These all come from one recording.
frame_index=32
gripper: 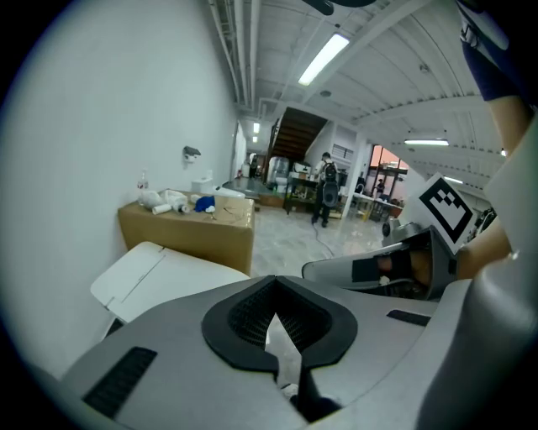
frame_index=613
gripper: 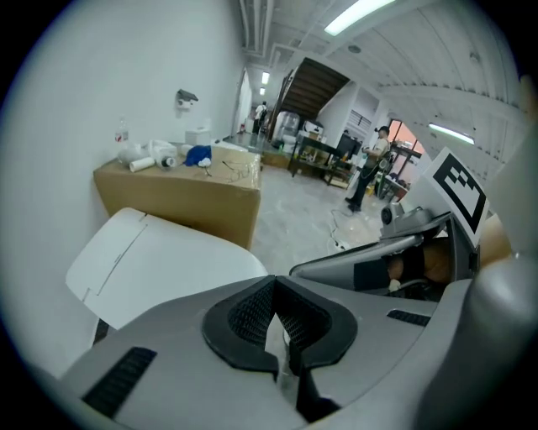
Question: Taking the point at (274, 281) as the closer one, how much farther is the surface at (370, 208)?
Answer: Around 97.3 in

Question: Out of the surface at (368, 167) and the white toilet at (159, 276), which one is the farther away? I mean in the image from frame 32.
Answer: The surface at (368, 167)

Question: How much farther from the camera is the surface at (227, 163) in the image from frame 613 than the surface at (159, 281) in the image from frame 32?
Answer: 8.5 in

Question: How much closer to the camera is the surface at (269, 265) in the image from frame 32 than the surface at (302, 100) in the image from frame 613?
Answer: 73.5 in

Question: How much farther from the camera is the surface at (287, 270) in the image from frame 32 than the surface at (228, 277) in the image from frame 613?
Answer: 35.4 in

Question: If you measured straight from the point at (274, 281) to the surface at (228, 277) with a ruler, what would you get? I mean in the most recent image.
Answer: Around 11.8 in

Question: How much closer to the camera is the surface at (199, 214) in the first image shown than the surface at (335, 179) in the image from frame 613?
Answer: 94.4 in

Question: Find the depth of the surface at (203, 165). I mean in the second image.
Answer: Around 19.2 in

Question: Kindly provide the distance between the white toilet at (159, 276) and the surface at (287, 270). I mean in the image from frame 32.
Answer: Around 43.3 in

